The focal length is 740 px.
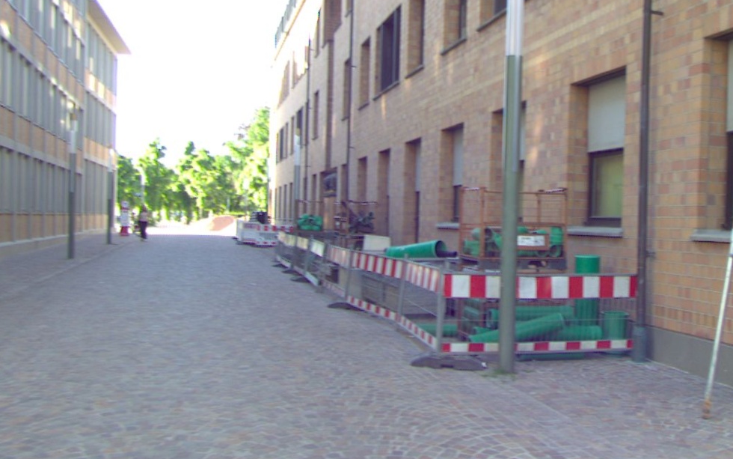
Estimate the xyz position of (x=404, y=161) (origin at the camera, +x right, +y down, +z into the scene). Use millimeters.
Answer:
(1043, -1731, 19705)

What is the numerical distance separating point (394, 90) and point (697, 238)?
13796 mm

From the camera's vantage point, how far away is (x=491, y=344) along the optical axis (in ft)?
27.1

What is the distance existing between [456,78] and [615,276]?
8190mm

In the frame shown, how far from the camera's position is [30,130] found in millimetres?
27384

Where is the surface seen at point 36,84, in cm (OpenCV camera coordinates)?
(-1235, -525, 2860)

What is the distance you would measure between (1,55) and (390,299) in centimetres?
1748

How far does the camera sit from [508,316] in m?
7.82

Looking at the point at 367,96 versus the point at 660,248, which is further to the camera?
the point at 367,96

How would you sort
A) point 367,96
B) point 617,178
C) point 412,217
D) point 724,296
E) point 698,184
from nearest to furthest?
point 724,296 → point 698,184 → point 617,178 → point 412,217 → point 367,96

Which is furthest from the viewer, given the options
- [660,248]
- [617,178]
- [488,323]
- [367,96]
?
[367,96]

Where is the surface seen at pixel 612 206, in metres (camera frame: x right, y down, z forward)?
(3.64, -0.33, 10.75)

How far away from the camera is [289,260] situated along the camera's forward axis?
850 inches

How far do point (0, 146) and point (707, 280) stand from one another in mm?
22193

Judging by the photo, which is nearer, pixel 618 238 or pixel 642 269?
pixel 642 269

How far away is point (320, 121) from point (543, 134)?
22.8 m

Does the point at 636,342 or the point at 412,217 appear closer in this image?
the point at 636,342

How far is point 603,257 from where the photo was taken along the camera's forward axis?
9.09 m

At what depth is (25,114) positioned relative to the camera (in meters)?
27.2

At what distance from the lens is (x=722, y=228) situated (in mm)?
7775

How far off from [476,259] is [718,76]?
365 centimetres

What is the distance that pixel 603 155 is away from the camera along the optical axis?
10902mm

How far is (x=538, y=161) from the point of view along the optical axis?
11.8 m
